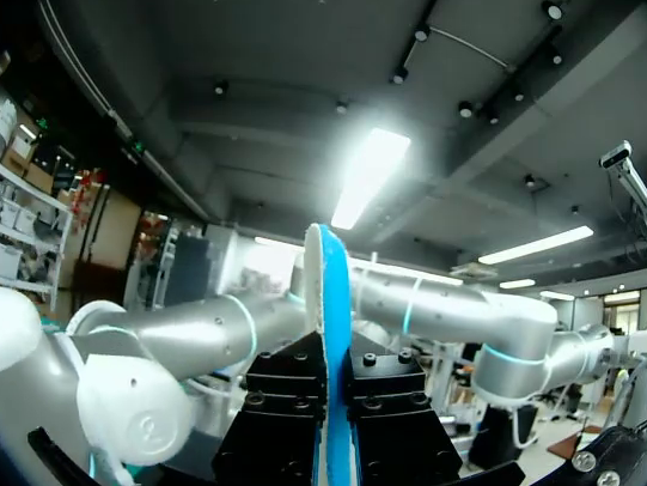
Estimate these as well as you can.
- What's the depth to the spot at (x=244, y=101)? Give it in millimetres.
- Around 2233 mm.
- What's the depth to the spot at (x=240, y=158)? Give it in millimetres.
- Around 3105 mm.
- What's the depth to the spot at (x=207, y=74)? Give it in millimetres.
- Around 1888 mm.
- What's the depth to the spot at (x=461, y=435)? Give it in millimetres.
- Around 1323 mm.
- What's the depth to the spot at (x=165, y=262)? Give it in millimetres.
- Around 3646 mm.
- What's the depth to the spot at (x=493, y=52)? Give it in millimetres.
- Around 1046 mm.
